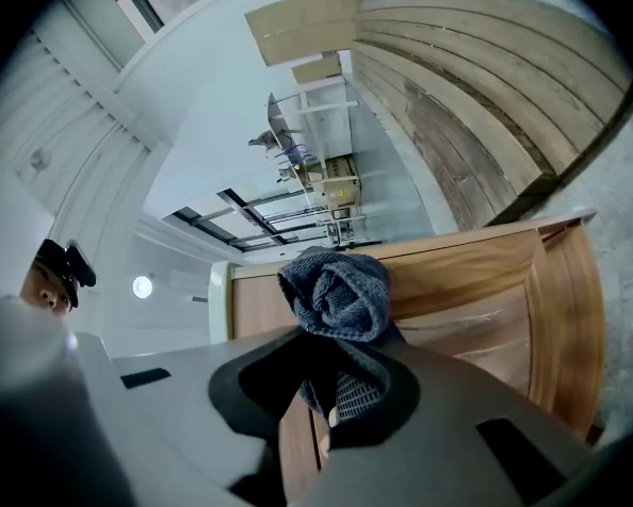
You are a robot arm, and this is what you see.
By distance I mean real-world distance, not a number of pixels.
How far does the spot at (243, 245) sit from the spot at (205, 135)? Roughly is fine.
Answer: 4.4 m.
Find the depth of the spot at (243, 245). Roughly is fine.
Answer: 5.6 m.
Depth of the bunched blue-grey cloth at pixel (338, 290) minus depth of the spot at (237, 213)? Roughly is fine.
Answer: -3.8 m.
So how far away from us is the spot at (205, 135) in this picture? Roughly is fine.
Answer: 1.6 m.
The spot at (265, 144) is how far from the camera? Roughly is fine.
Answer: 1.3 m.
